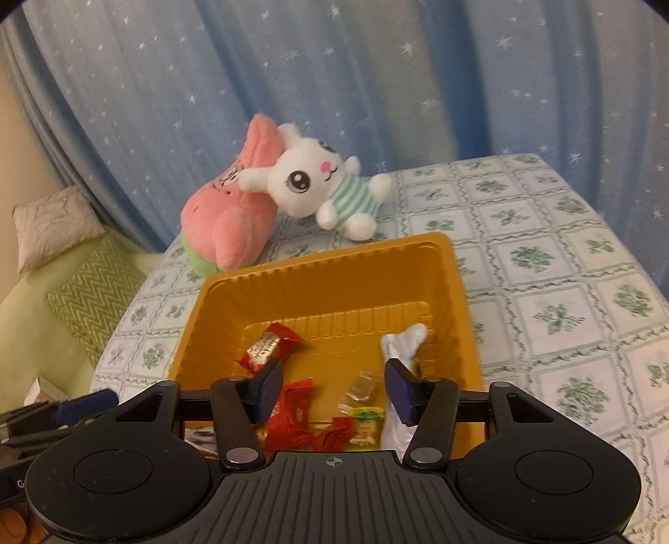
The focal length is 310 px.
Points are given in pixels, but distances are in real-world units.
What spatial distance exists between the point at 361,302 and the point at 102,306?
1096 mm

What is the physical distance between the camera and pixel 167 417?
0.064 metres

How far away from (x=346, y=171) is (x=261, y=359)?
0.268 meters

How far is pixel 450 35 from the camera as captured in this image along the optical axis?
0.430m

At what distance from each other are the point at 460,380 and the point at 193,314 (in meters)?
0.270

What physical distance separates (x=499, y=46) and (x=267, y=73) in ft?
1.553

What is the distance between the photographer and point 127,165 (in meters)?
0.960

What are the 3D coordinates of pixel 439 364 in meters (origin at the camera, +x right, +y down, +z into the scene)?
(0.090, 0.079, 0.251)

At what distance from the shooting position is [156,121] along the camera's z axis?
0.747m

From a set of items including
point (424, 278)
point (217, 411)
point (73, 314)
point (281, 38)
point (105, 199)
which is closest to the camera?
point (217, 411)

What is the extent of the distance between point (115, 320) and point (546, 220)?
1299 millimetres

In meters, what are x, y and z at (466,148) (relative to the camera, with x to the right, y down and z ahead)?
(0.272, -0.259, 0.575)

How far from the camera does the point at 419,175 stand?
0.524m

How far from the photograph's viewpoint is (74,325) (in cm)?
89.4

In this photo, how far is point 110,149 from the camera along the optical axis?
36.11 inches

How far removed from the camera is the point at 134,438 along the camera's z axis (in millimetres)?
53

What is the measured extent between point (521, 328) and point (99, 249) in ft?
4.438

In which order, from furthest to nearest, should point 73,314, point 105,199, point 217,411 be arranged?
1. point 105,199
2. point 73,314
3. point 217,411

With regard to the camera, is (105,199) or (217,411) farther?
(105,199)

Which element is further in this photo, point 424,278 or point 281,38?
point 281,38

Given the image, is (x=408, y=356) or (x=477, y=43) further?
(x=477, y=43)

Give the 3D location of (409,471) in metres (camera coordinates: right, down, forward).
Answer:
(0.015, 0.040, 0.053)

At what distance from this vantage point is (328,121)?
632 mm
